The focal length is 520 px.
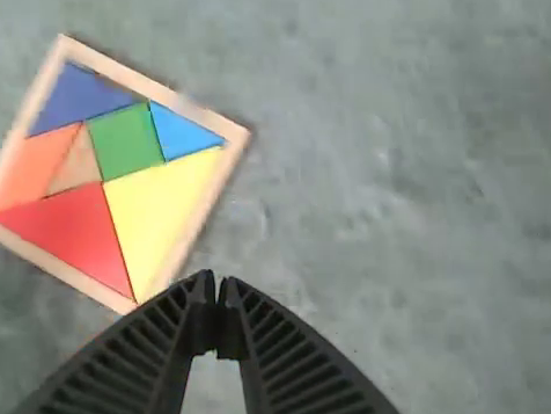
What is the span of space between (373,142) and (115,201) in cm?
15.3

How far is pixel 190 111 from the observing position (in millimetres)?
302

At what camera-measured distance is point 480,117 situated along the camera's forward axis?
0.960 feet

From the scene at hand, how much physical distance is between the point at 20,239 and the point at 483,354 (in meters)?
0.28

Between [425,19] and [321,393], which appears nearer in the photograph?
[321,393]

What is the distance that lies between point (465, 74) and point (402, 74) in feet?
0.11

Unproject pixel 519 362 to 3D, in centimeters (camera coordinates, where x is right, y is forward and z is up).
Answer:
(12.9, 29.2, -8.2)

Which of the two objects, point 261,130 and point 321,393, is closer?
point 321,393

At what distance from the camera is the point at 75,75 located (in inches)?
12.11

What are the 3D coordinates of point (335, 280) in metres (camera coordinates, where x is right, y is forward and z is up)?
(0.033, 0.300, -0.041)

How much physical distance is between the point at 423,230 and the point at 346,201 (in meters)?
0.04

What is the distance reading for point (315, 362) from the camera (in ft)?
0.33

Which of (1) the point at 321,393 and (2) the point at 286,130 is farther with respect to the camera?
(2) the point at 286,130

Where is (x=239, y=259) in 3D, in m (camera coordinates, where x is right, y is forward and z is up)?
(-0.021, 0.305, -0.030)

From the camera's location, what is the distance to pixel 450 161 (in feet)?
0.96

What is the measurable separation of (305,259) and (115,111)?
0.462 feet

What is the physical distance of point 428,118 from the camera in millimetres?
295

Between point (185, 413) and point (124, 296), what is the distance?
0.08m

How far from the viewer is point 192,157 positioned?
300 millimetres

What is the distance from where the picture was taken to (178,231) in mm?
301

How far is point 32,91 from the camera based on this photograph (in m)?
0.31
